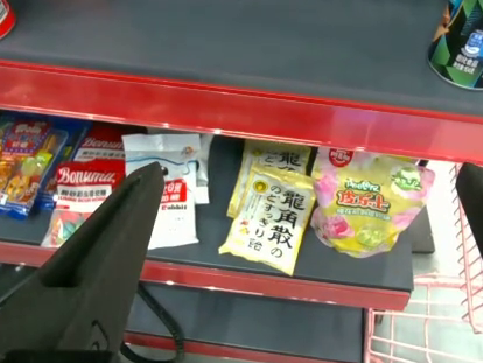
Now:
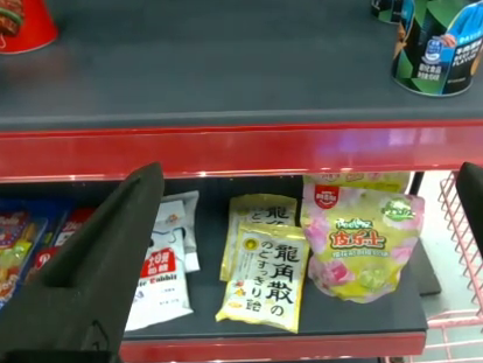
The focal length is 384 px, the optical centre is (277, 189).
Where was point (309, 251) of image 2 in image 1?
[315, 202]
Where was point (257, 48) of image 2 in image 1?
[295, 3]
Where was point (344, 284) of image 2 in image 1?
[343, 238]
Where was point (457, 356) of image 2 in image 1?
[436, 313]
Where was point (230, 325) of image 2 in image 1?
[231, 258]
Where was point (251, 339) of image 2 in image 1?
[248, 274]
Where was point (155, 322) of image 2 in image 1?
[163, 246]
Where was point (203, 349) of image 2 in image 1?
[202, 276]
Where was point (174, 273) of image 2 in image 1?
[184, 204]
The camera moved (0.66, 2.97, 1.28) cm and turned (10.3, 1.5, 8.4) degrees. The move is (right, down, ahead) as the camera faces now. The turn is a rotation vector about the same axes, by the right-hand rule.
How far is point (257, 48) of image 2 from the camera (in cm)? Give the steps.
Same point in image 1: (295, 3)
Lens distortion: small
Corrected for the turn = (295, 3) rotated by (-10.3, -1.5, -8.4) degrees = (263, 82)
Disparity in y = 82 - 48 = 34 px
Pixels from centre = 82 - 189 = -107 px
Depth = (focal length * move down - pixels from centre * move ahead) / disparity = (384 * 2.97 - (-107) * 1.28) / 34 = (1140.48 - (-136.96)) / 34 = 1277.44 / 34 = 37.6 cm
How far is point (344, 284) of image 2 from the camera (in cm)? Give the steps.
Same point in image 1: (343, 238)
Lens distortion: small
Corrected for the turn = (343, 238) rotated by (-10.3, -1.5, -8.4) degrees = (347, 300)
Disparity in y = 300 - 284 = 16 px
Pixels from centre = 300 - 189 = 111 px
Depth = (focal length * move down - pixels from centre * move ahead) / disparity = (384 * 2.97 - 111 * 1.28) / 16 = (1140.48 - 142.08) / 16 = 998.4 / 16 = 62.4 cm
